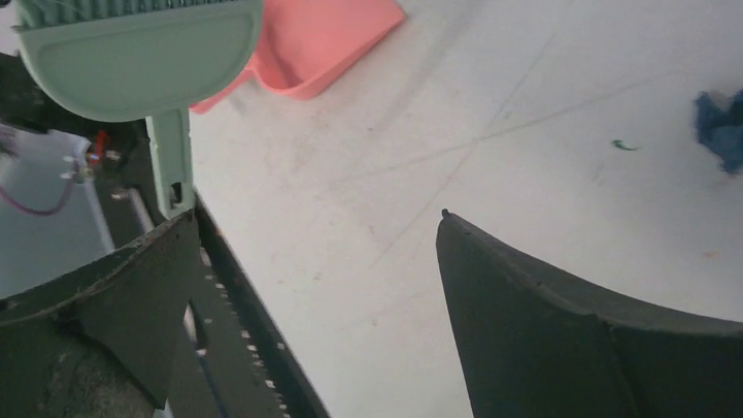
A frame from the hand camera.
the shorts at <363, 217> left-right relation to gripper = not visible
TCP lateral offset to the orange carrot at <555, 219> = orange carrot not found
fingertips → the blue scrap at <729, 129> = 18.2 centimeters
